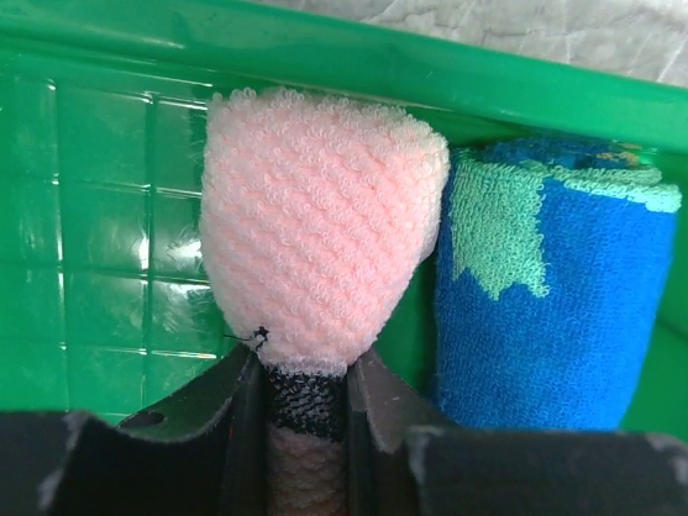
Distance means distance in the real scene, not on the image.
d(the spot at pixel (486, 352), the spot at pixel (356, 200)) - 0.06 m.
point-to-point distance the spot at pixel (273, 291)–the spot at pixel (88, 104) - 0.08 m.
the spot at pixel (608, 277) depth value - 0.11 m.
the spot at pixel (655, 52)–the spot at pixel (608, 277) distance - 0.08 m.
deeper object, the spot at pixel (79, 214) vs the spot at pixel (356, 200) - The spot at pixel (79, 214).
camera depth of the spot at pixel (273, 291) - 0.10 m.
